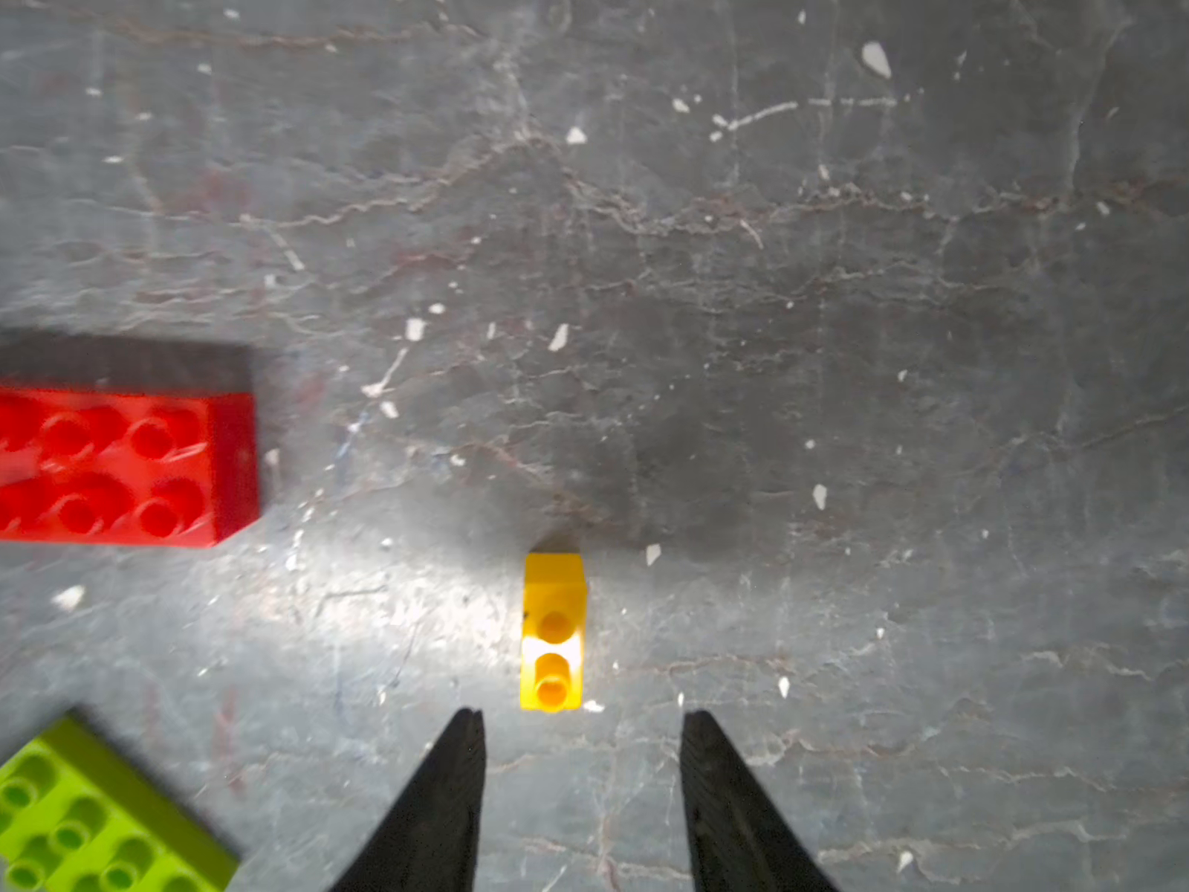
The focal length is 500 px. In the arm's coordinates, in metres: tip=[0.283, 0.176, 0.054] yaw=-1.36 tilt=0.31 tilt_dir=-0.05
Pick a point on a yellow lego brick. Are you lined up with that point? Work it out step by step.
Yellow lego brick: at (553, 621)
Going straight down, the gripper lands at: (585, 655)
Offset right in the image ≈ -0.007 m
Offset up in the image ≈ 0.009 m
Image right, in the arm's axes = (cos(yaw), sin(yaw)) = (cos(-1.36), sin(-1.36)) = (0.209, -0.978)
Image up, in the arm's axes = (-sin(yaw), cos(yaw)) = (0.978, 0.209)
Move = offset right × image right + offset up × image up = -0.007 × (0.209, -0.978) + 0.009 × (0.978, 0.209) = (0.007, 0.009) m
New position = tip + move = (0.283, 0.176) + (0.007, 0.009) = (0.290, 0.185) m
Length of the move = √(0.007² + 0.009²) = 0.011 m
Lined up (within 0.02 m)? 0.011 < 0.02, so yes
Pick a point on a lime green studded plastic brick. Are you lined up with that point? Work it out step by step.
Lime green studded plastic brick: at (82, 828)
Going straight down, the gripper lands at: (585, 655)
Offset right in the image ≈ -0.129 m
Offset up in the image ≈ -0.047 m
Image right, in the arm's axes = (cos(yaw), sin(yaw)) = (cos(-1.36), sin(-1.36)) = (0.209, -0.978)
Image up, in the arm's axes = (-sin(yaw), cos(yaw)) = (0.978, 0.209)
Move = offset right × image right + offset up × image up = -0.129 × (0.209, -0.978) + (-0.047) × (0.978, 0.209) = (-0.073, 0.116) m
New position = tip + move = (0.283, 0.176) + (-0.073, 0.116) = (0.210, 0.292) m
Length of the move = √((-0.073)² + 0.116²) = 0.137 m
Lined up (within 0.02 m)? 0.137 ≥ 0.02, so no
